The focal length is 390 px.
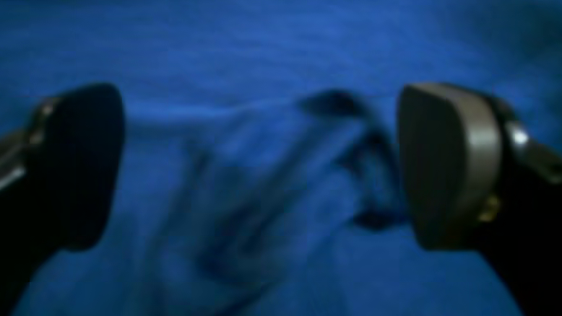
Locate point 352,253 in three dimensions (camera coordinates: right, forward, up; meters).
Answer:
(0.037, 0.209, -0.049)

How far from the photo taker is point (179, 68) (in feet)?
0.70

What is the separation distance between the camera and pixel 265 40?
0.737 ft

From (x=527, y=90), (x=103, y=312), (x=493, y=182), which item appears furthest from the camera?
(x=527, y=90)

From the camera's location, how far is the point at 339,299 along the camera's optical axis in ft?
0.67

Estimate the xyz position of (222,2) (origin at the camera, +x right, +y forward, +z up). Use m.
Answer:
(-0.034, 0.225, 0.092)

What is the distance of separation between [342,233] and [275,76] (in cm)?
9.3

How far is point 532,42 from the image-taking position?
254 millimetres

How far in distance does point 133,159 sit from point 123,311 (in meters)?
0.07

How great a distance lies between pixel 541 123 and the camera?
0.25 meters

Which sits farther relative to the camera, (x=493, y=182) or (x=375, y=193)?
(x=375, y=193)

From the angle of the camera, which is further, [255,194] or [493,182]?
[255,194]

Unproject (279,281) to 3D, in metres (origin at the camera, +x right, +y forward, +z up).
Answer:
(-0.001, 0.200, -0.061)

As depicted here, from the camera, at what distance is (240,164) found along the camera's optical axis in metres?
0.21

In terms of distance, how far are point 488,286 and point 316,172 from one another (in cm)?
10.9

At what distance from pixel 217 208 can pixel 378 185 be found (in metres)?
0.09

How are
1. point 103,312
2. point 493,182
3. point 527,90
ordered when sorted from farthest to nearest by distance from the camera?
point 527,90 > point 103,312 > point 493,182

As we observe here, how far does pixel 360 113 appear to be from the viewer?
225mm

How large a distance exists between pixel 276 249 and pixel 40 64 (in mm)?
159

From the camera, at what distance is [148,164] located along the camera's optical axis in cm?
20.2

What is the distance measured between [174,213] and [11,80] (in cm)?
11.1

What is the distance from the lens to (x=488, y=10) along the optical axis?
0.25m
